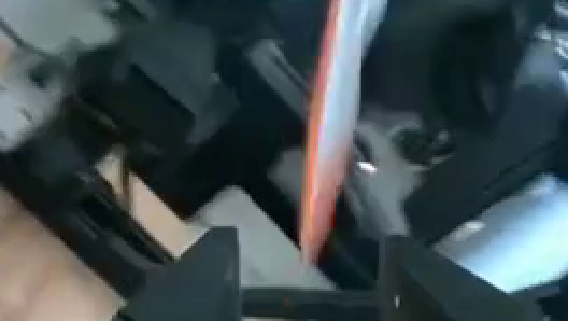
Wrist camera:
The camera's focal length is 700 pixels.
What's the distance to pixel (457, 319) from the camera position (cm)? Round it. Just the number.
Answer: 8
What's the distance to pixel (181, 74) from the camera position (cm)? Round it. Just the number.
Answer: 49
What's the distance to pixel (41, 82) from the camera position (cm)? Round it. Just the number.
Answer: 60
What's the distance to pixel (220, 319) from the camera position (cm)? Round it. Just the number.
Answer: 8
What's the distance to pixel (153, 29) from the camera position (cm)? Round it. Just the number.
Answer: 49
